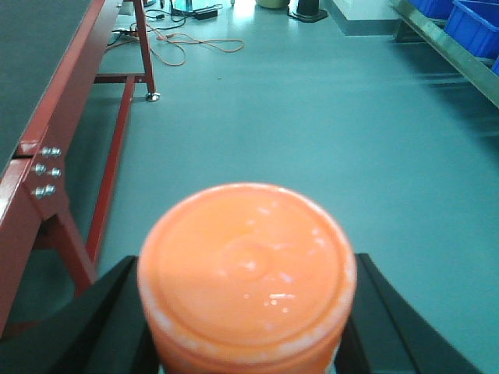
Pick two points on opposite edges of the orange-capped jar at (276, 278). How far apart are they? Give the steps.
Real size ≈ 5.0 cm
Edge pixels: (137, 278), (355, 278)
Size in the image = 355 - 137 = 218 px
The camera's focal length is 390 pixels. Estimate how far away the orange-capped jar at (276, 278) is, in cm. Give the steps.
Distance = focal length · real size / size in the image = 390 · 5.0 / 218 = 8.9 cm
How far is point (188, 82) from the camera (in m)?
2.194
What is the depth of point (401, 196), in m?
1.604
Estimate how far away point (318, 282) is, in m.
0.089
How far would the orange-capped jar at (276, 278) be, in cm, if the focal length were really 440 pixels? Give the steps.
Distance = focal length · real size / size in the image = 440 · 5.0 / 218 = 10.1 cm
